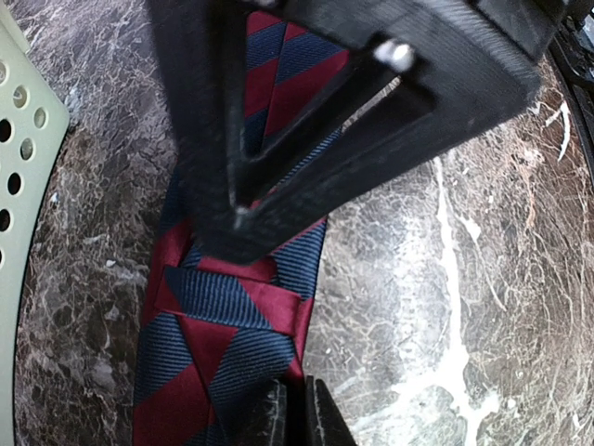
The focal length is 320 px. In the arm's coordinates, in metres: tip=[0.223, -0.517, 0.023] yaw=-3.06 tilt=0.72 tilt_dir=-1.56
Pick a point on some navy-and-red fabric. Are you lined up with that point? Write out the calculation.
Navy-and-red fabric: pixel (224, 332)
Where the gripper would land, going straight down: (295, 388)
Error right in the image: about -0.022 m
Error up in the image: about 0.020 m
Image right, in the arm's axes = (cos(yaw), sin(yaw)) = (cos(-3.06), sin(-3.06)) = (-0.997, -0.082)
Image up, in the arm's axes = (-sin(yaw), cos(yaw)) = (0.082, -0.997)
Move = error right * image right + error up * image up = -0.022 * (-0.997, -0.082) + 0.020 * (0.082, -0.997) = (0.024, -0.018) m
Goal = tip + move = (0.223, -0.517) + (0.024, -0.018) = (0.247, -0.535) m
Distance to move = sqrt(0.024^2 + (-0.018)^2) = 0.030 m
Lined up (within 0.02 m)? 0.030 >= 0.02, so no
